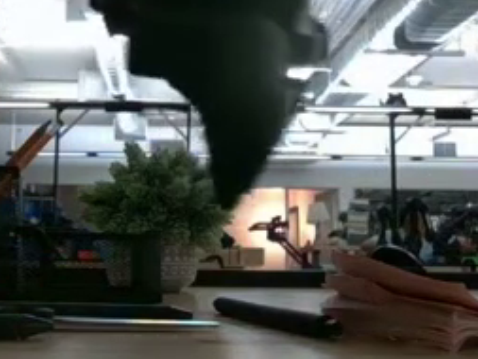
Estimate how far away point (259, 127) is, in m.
0.312
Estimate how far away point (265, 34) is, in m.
0.244
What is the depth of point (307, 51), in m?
0.406
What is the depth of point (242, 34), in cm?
24.1
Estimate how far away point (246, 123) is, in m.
0.316
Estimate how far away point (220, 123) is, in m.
0.324
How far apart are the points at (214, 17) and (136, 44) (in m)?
0.035
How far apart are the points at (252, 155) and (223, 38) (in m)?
0.092
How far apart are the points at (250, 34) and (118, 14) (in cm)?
11.4
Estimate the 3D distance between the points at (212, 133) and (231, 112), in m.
0.015
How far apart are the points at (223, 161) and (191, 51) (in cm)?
9.3
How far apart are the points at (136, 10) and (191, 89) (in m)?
0.054
